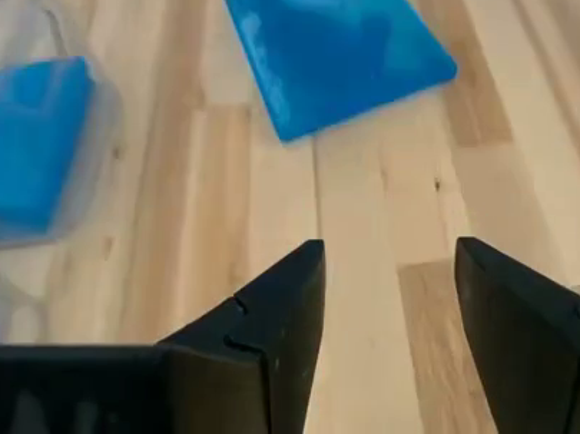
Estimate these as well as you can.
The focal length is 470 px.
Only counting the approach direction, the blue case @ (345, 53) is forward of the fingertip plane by 29 centimeters.
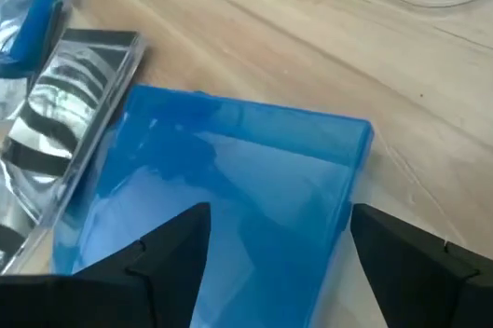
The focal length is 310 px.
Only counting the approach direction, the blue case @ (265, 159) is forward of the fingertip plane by 3 centimeters.
